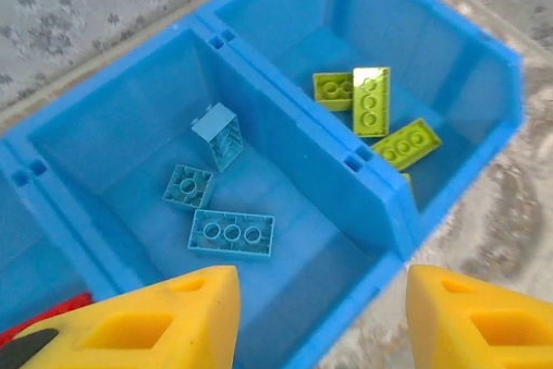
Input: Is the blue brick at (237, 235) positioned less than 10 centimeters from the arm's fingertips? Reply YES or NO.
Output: NO
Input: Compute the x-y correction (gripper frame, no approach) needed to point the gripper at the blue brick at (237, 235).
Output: left by 6.5 centimeters and down by 14.7 centimeters
